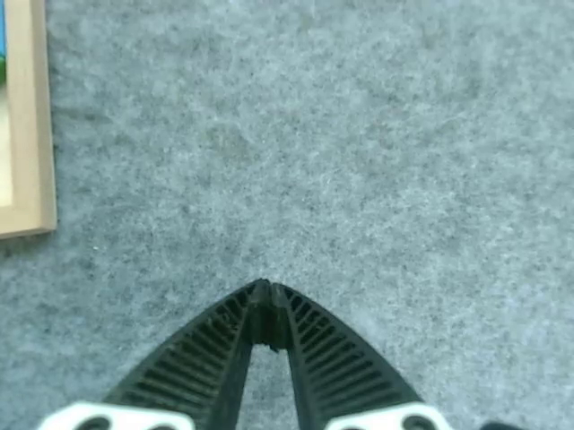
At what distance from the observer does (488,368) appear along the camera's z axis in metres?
0.131

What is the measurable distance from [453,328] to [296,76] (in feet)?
0.334

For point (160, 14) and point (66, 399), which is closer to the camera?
point (66, 399)

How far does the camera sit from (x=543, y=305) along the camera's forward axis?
13.4 cm

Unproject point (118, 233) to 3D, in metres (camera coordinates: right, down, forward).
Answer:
(-0.061, 0.006, 0.138)

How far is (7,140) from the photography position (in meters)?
0.141

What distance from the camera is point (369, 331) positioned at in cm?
13.3

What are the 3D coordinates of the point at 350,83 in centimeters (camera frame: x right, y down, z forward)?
(1.9, -4.7, 14.5)

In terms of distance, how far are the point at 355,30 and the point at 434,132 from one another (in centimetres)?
4.7

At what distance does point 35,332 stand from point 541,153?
181mm

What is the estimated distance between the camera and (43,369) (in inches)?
5.14

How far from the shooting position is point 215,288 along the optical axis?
5.29 inches

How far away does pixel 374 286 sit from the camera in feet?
0.444

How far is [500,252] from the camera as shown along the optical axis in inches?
5.37

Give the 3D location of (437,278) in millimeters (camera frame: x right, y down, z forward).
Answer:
(46, 21, 135)

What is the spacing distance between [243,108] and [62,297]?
3.47 inches

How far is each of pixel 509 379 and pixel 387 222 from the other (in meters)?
0.063

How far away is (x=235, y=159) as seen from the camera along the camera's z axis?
0.462 ft

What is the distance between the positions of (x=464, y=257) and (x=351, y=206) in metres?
0.041
